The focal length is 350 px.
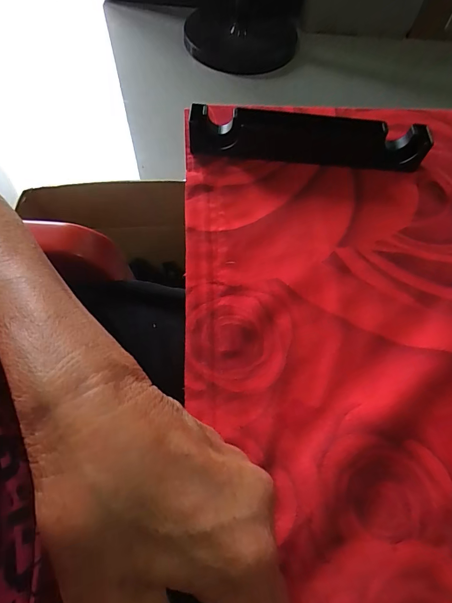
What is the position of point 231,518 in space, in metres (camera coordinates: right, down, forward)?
(0.002, 0.076, 0.124)

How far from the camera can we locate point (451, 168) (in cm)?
31.8

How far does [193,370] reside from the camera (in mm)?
214

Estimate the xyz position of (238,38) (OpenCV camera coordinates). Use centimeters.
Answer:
(5.4, -112.6, 150.2)

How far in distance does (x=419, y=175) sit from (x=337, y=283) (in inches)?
5.77

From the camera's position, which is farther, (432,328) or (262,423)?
(432,328)

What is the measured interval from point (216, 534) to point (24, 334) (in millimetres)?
98

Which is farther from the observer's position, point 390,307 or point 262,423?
point 390,307

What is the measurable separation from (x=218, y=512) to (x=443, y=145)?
1.207 ft

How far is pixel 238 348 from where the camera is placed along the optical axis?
22.4cm

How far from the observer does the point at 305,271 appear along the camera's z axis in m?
0.256

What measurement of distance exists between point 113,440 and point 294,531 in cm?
12.1

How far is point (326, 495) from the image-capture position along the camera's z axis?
185mm

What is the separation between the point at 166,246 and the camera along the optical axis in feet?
2.250

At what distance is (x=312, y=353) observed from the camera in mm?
228

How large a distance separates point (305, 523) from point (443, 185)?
0.293m

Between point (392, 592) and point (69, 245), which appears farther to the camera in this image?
point (69, 245)

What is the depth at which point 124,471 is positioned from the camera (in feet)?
0.368

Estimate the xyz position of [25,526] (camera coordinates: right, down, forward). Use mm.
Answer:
(-90, 101, 157)

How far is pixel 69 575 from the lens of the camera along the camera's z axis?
0.105m

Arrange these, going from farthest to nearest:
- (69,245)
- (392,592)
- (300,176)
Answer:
(300,176), (69,245), (392,592)

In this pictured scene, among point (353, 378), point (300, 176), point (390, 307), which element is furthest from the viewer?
point (300, 176)
